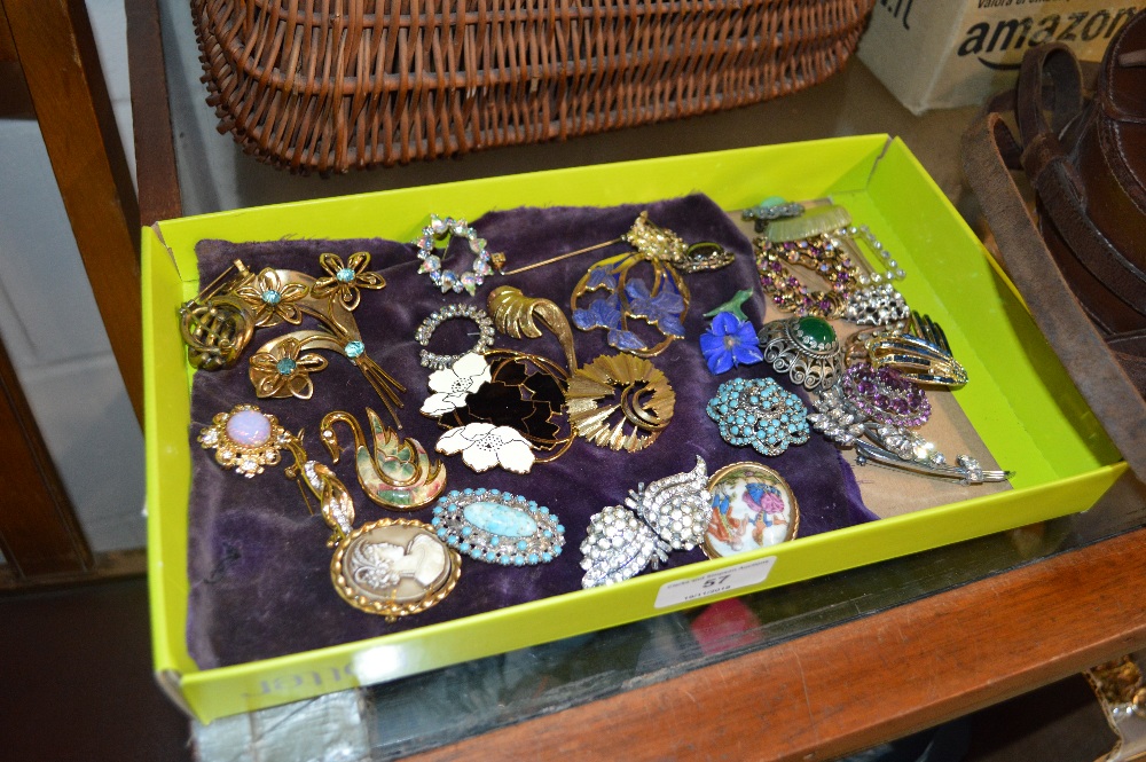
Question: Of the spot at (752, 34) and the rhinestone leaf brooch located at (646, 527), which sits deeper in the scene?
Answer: the spot at (752, 34)

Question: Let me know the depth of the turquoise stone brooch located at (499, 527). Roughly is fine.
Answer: roughly 0.45 meters

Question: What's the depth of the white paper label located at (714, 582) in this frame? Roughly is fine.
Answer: roughly 0.43 meters

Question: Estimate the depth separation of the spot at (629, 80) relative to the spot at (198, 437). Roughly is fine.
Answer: roughly 0.07 meters

